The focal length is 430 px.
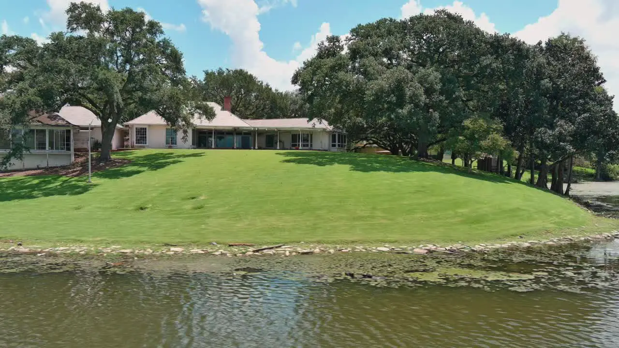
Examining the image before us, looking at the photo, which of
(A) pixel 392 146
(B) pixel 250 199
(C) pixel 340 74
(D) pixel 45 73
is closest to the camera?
(B) pixel 250 199

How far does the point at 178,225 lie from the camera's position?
17094 millimetres

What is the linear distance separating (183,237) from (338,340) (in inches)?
379

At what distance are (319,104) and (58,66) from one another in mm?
19782

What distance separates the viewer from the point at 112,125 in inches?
1396

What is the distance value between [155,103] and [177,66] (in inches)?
196

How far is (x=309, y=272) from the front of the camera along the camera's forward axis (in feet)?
36.6

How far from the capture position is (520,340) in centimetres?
699

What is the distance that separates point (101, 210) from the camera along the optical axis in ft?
66.1

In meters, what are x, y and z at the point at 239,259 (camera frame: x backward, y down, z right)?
(-12.55, 2.53, -2.06)

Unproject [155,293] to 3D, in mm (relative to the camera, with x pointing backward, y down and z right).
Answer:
(-9188, 2582, -3323)

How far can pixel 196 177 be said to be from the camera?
28.4 m

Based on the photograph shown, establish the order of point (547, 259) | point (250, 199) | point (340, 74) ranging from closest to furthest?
point (547, 259)
point (250, 199)
point (340, 74)

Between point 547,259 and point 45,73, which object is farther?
point 45,73

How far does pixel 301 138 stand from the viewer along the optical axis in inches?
2142

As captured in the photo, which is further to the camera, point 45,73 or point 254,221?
point 45,73

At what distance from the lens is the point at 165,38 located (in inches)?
1367

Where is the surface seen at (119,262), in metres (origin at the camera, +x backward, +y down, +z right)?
(-11.95, 2.49, -5.33)

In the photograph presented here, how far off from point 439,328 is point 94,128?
47.9 meters

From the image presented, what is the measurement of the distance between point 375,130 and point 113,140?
1218 inches

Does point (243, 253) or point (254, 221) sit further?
point (254, 221)

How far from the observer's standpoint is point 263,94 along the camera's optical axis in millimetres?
76062

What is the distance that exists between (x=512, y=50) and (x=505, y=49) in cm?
58
